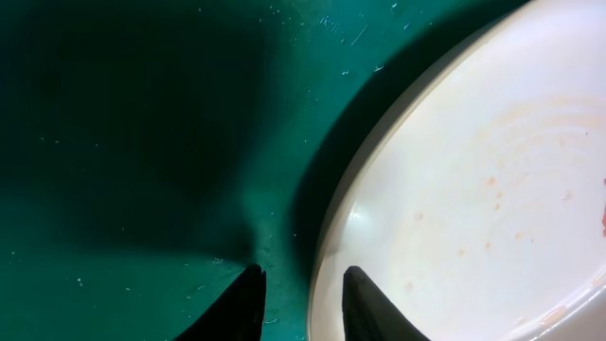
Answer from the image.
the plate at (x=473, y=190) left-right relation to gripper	right
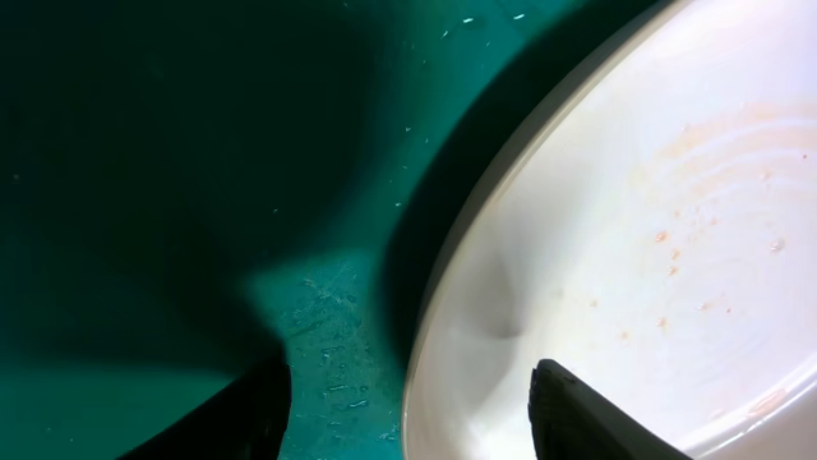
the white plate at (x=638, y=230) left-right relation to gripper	right
